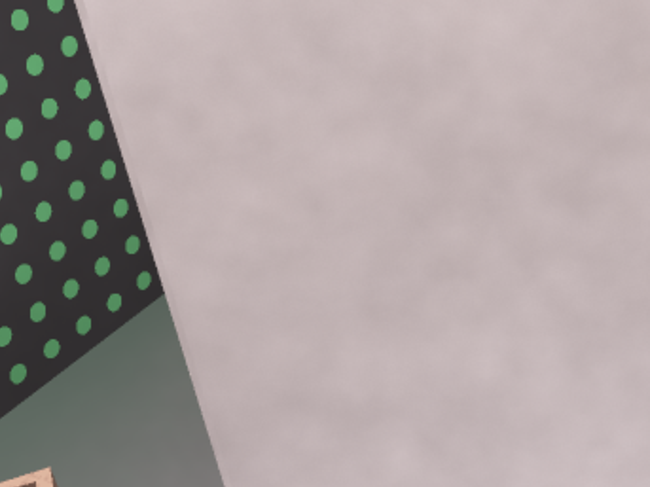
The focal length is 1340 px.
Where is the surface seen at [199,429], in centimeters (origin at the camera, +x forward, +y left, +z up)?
(88.1, 8.0, -12.0)

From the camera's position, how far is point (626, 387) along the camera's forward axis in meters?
0.664

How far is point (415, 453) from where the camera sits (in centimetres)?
67.7

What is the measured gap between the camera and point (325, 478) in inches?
26.82

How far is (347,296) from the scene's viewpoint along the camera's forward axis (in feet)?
2.064

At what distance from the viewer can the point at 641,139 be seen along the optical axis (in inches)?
23.49

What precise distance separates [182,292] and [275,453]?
0.103 metres

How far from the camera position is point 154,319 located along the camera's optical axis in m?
1.010

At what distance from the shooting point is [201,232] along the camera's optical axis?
1.997 feet

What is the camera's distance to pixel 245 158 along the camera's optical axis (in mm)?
592

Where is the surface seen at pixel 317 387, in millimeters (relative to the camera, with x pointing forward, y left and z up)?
(653, 4, -70)

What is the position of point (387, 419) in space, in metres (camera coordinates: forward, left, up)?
(0.665, -0.031, -0.087)

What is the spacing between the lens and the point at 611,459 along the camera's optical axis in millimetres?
687
